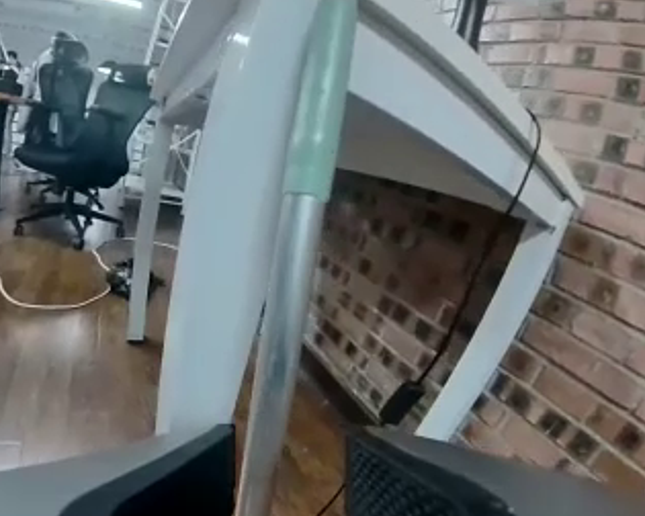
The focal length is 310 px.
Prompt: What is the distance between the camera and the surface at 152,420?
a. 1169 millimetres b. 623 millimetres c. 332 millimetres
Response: b

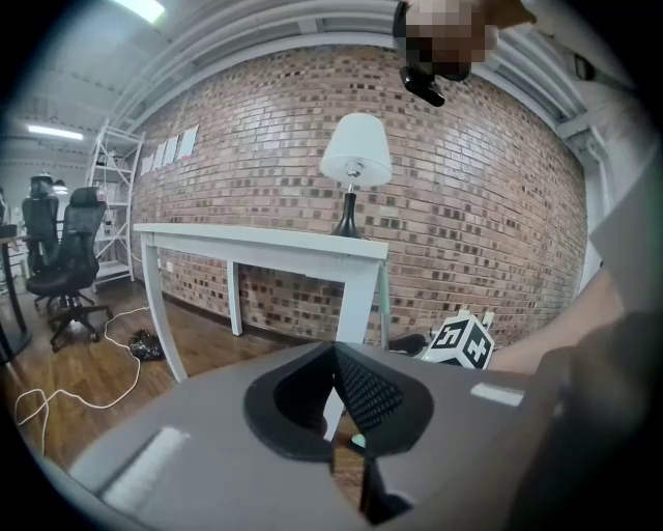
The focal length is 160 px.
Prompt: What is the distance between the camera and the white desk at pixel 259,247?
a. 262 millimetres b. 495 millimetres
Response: a

